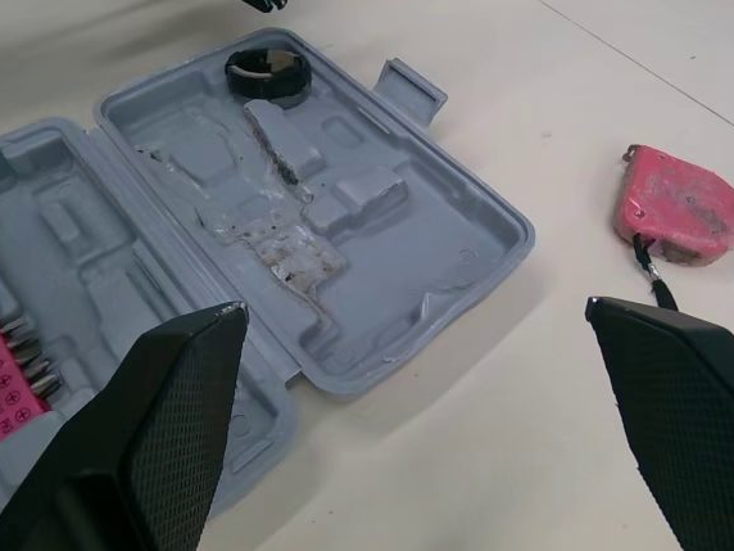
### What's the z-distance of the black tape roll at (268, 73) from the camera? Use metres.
0.268 metres

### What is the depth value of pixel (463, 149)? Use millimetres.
275 millimetres

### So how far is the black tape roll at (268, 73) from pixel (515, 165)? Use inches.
5.5 inches

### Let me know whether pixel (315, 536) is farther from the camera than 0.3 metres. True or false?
false

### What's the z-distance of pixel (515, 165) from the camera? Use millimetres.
270 millimetres

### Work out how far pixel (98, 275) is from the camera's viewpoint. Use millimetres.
208 millimetres

